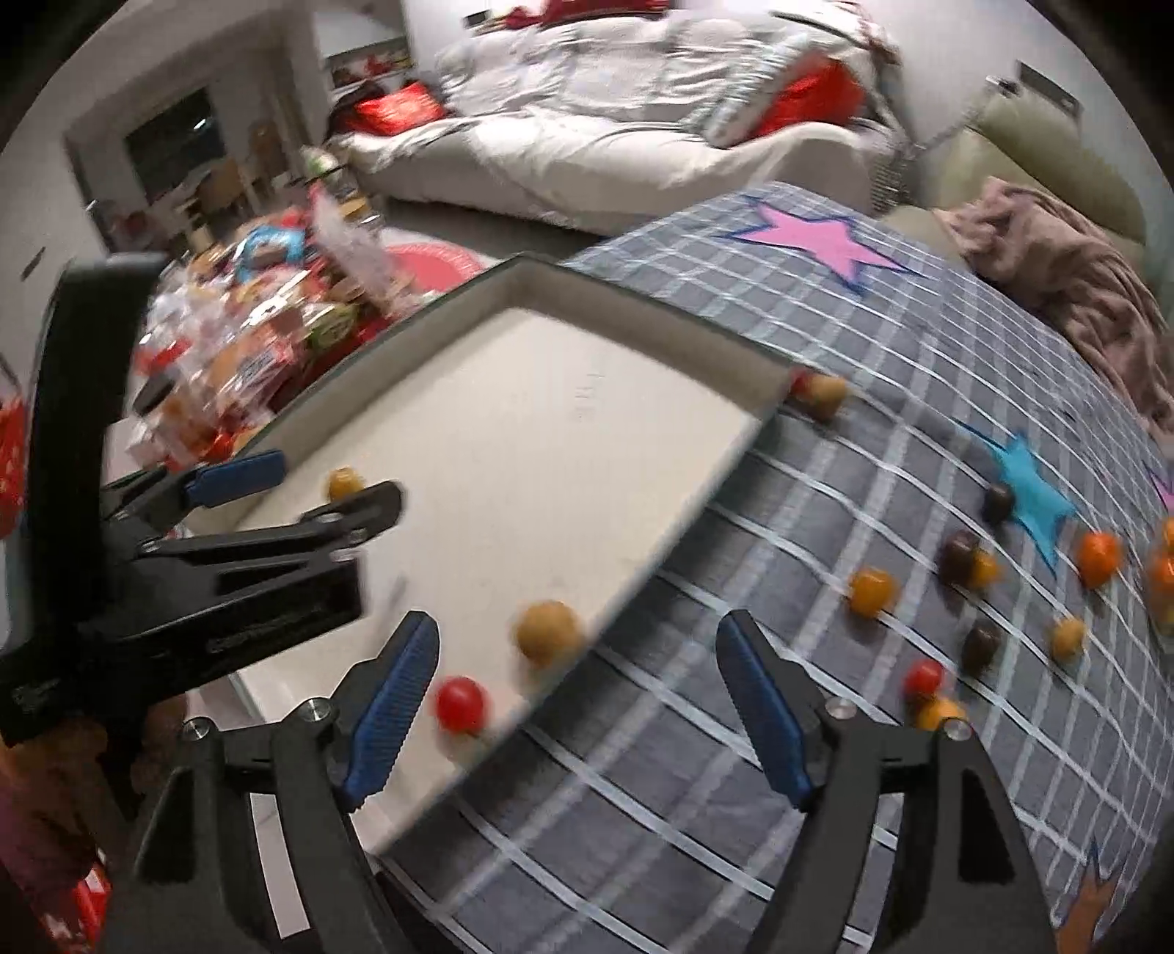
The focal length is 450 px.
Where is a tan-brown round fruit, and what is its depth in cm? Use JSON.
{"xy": [548, 634], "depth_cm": 15.5}
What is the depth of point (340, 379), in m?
0.236
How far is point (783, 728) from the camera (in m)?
0.070
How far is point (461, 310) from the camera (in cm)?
28.0
